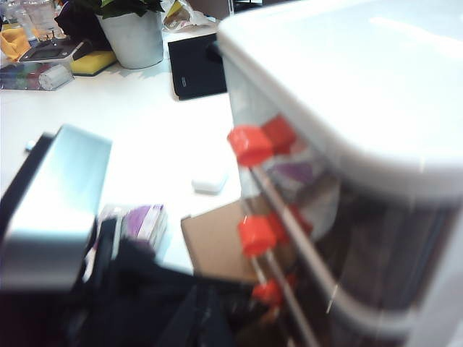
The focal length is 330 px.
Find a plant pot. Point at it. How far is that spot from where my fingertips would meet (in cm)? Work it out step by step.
Where the fingertips would meet: at (204, 300), depth ≈ 9.6 cm
Plant pot: at (134, 36), depth ≈ 80.2 cm
Forward = object depth - fingertip depth = 80.2 - 9.6 = 70.6 cm
Right of the fingertips ≈ -23.7 cm
Down from the fingertips ≈ -36.7 cm
Distance = √(forward² + right² + down²) = √(70.6² + (-23.7)² + (-36.7)²) = 83.0 cm
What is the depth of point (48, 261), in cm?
10.2
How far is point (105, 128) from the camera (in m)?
0.62
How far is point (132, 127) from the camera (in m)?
0.61
